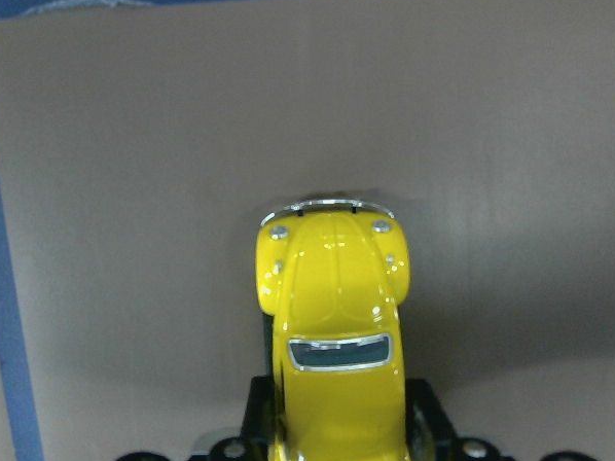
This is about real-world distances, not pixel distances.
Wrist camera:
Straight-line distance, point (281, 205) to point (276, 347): 0.051 m.
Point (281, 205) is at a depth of 0.163 m.
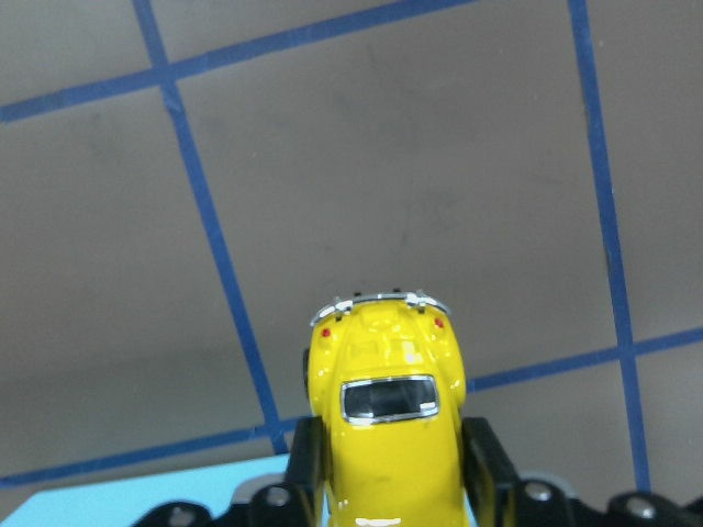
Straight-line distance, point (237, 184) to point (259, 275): 0.058 m.
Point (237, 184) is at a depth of 0.311 m.
